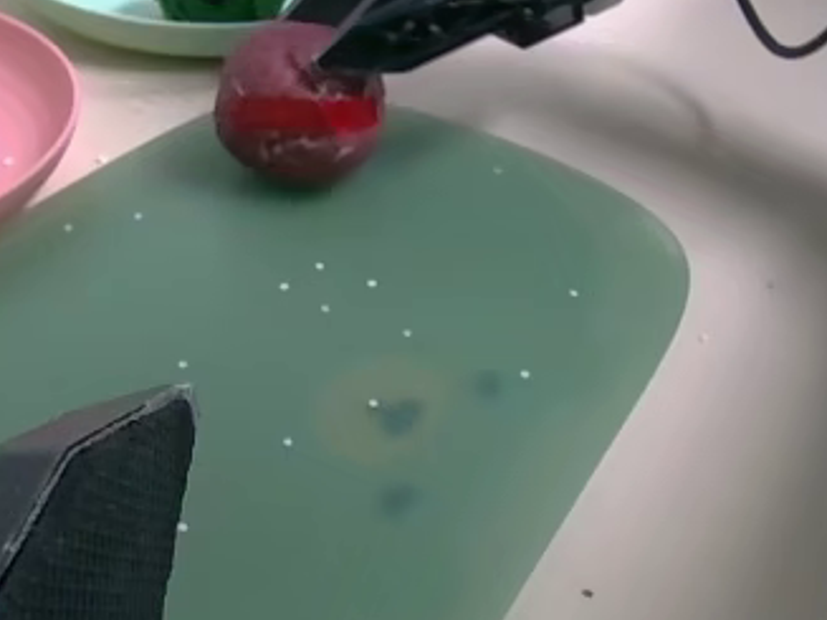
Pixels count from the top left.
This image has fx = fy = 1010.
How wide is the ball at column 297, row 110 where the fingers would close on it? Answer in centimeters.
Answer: 5.5 cm
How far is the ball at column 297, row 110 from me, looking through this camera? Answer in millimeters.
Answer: 331 mm
